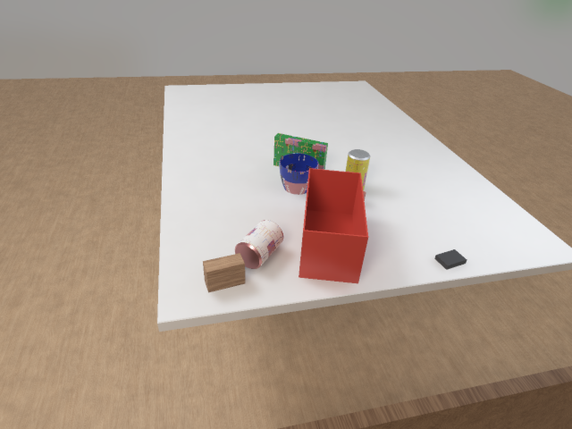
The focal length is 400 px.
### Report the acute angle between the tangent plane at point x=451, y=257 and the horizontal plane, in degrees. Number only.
0

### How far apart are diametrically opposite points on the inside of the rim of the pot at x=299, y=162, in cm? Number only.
11.4

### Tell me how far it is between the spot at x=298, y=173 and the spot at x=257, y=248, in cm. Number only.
33.3

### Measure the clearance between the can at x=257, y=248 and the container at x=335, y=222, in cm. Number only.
4.6

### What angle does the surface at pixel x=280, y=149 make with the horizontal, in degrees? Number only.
90

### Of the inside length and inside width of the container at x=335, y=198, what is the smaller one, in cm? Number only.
13.1

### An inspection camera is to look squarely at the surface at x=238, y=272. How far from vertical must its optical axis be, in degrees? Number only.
90

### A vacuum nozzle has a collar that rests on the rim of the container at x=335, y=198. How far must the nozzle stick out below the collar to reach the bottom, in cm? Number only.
13.3

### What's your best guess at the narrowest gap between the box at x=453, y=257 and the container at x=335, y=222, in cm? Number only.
19.5

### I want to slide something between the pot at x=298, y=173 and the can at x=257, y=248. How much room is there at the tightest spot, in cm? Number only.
22.2

